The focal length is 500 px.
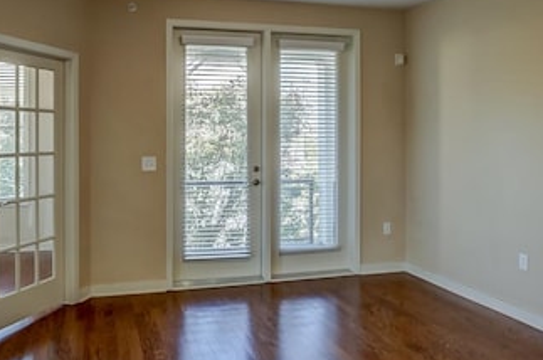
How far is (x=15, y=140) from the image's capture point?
338 centimetres

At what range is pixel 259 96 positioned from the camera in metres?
4.60

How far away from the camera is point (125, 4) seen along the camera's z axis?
13.4 feet

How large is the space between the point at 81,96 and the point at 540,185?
353cm

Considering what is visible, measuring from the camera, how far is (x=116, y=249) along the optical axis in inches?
169

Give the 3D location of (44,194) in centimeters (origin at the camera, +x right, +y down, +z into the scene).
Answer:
(-173, 10, 371)

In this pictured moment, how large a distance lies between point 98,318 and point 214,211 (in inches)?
53.0

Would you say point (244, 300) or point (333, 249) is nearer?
point (244, 300)

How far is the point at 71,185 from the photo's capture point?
393cm

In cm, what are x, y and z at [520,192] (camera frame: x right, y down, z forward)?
(183, 7, 401)

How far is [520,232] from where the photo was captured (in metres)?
4.04

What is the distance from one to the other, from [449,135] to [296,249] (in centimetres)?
173

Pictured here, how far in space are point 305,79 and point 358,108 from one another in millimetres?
596

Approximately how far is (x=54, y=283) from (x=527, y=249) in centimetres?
356

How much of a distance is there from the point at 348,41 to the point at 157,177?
7.47 feet

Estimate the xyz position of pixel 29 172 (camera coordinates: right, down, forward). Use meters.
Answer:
(-1.78, -0.06, 3.54)

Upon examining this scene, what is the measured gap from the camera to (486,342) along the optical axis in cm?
365

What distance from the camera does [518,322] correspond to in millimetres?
4048

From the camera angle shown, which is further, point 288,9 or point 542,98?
point 288,9

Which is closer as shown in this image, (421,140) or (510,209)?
(510,209)

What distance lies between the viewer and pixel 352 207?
16.5ft
